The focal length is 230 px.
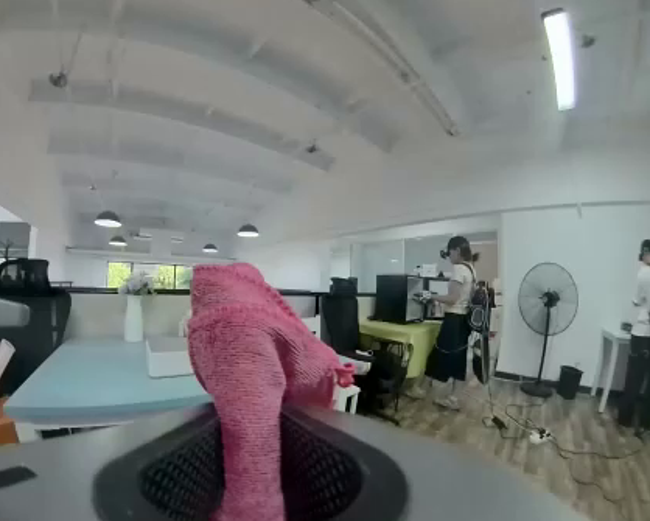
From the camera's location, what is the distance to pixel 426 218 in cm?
358.7

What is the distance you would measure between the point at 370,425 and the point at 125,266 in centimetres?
688.7

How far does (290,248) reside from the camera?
18.348 feet

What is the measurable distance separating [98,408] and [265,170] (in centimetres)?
489.4

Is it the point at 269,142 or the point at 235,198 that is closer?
the point at 269,142

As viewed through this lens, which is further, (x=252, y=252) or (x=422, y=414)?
(x=252, y=252)

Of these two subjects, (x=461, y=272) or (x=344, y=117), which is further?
(x=344, y=117)

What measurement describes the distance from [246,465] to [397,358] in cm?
170.6

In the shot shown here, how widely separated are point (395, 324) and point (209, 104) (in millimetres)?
3733

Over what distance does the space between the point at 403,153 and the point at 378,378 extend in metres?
3.63

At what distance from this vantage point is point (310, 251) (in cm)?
523.9

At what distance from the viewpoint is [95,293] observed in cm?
80.7

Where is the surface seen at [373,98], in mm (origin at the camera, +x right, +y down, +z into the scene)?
(755, -2188, 2988)

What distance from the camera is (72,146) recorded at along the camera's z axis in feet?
7.72

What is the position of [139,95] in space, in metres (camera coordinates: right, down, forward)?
(-2.377, -2.439, 2.261)

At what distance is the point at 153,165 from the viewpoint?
11.574 feet

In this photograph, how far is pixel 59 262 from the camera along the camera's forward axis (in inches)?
132.94

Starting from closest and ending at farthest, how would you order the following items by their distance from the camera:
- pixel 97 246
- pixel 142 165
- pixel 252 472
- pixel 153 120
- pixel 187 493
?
1. pixel 187 493
2. pixel 252 472
3. pixel 153 120
4. pixel 142 165
5. pixel 97 246

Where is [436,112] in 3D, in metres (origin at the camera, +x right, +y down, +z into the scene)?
(1.535, -1.928, 2.872)

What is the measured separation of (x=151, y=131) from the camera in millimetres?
2898

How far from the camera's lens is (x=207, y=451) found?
0.06 m

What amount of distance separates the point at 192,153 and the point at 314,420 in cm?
475.0

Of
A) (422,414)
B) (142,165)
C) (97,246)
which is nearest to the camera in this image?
(422,414)
